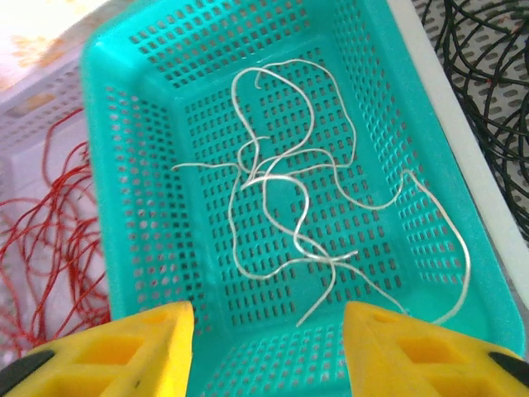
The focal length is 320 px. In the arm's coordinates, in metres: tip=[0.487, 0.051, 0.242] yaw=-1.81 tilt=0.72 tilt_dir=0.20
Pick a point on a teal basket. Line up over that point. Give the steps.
Teal basket: pixel (160, 66)
Spot straight below the gripper: (350, 275)
Gap right in the picture ≈ -0.184 m
Gap up in the picture ≈ 0.217 m
Picture right, in the arm's axes = (cos(yaw), sin(yaw)) = (cos(-1.81), sin(-1.81)) = (-0.237, -0.972)
Picture up, in the arm's axes = (-sin(yaw), cos(yaw)) = (0.972, -0.237)
Move = gap right × picture right + gap up × picture up = -0.184 × (-0.237, -0.972) + 0.217 × (0.972, -0.237) = (0.255, 0.127) m
Goal = tip + move = (0.487, 0.051) + (0.255, 0.127) = (0.742, 0.178) m
Length of the move = √(0.255² + 0.127²) = 0.285 m
Lined up to begin with (within 0.02 m)? 0.285 ≥ 0.02, so no
